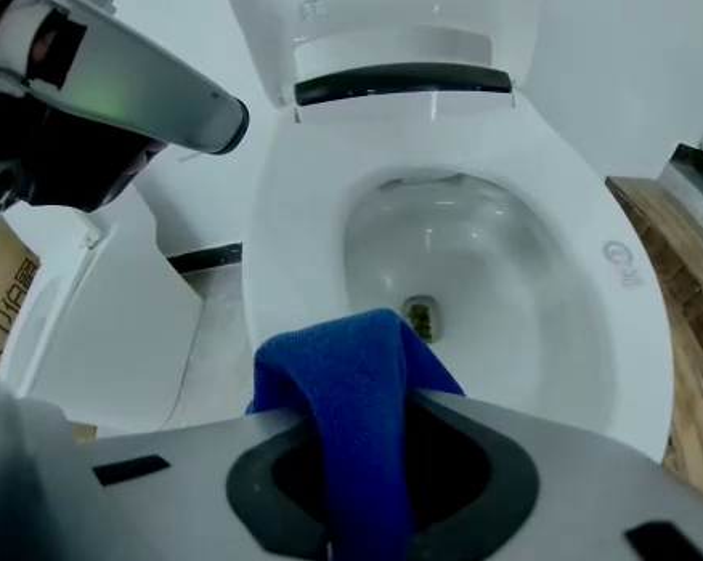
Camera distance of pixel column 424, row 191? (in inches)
14.1 in
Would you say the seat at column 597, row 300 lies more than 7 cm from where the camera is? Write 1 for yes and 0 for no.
1
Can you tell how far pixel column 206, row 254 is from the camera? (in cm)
84.3 cm
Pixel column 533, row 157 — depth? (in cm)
21.6 cm
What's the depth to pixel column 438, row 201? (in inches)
14.6 in
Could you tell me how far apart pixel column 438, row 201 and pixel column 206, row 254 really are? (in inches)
32.7 in
